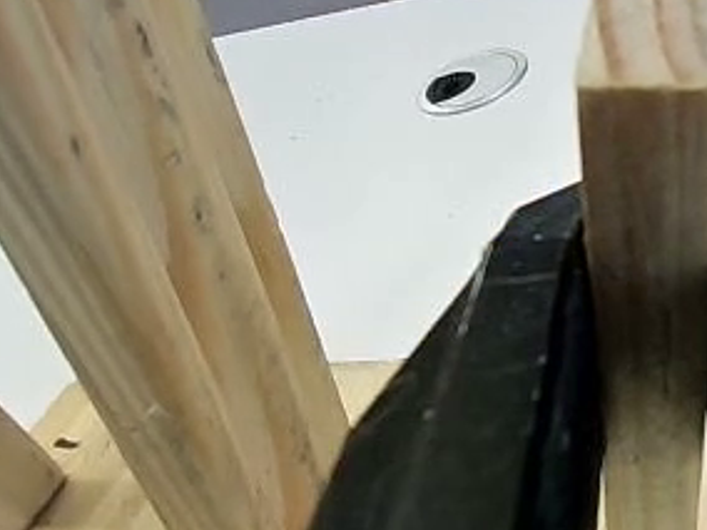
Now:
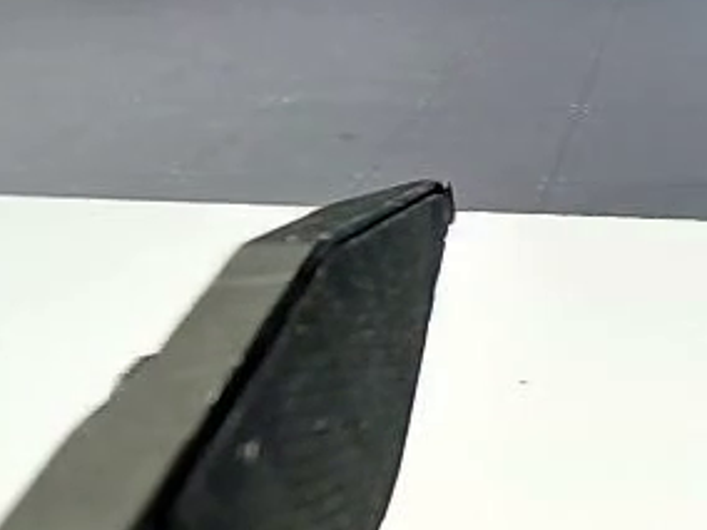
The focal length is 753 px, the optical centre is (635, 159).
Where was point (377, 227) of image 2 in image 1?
on the gripper
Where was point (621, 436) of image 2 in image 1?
out of view
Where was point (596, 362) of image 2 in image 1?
out of view
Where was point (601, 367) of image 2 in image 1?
out of view
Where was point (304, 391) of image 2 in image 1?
on the gripper
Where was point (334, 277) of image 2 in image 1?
on the gripper
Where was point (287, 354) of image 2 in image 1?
on the gripper
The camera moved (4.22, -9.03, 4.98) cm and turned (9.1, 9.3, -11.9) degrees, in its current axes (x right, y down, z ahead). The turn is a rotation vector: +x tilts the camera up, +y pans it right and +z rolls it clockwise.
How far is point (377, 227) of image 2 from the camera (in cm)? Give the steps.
In image 1: it moves with the camera, so can't triangulate
Depth ≈ 8.0 cm
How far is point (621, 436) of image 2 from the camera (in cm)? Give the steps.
In image 1: out of view, so can't triangulate
Depth ≈ 27.2 cm
